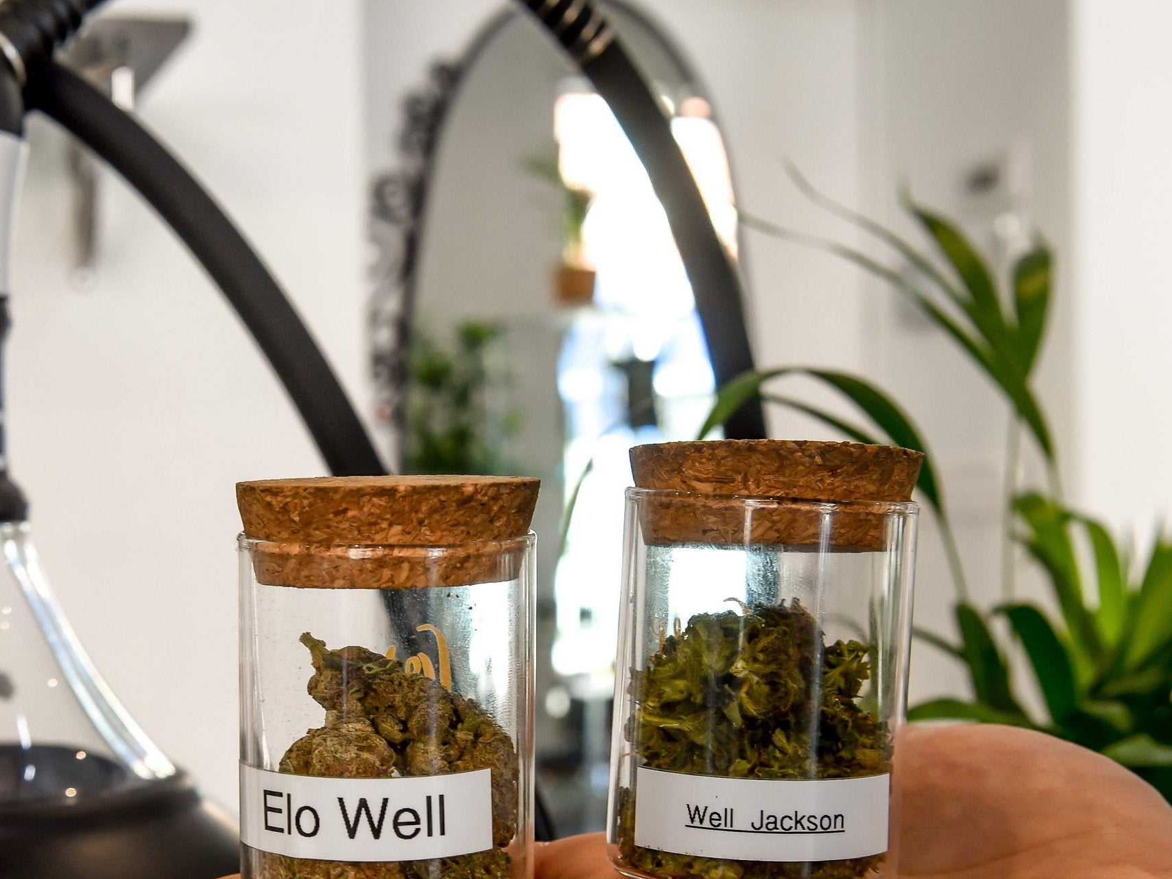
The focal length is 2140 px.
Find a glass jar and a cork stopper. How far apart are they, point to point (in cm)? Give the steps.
Glass jar: at (388, 716), depth: about 34.2 cm
Cork stopper: at (386, 528), depth: about 33.9 cm
Difference across the image: about 3.0 cm
Depth difference = 34.2 - 33.9 = 0.3 cm
Total distance = sqrt(difference across the image^2 + depth difference^2) = sqrt(3.0^2 + 0.3^2) = 3.0 cm
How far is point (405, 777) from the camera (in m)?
0.336
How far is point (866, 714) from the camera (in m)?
0.360
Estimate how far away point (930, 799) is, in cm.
40.1
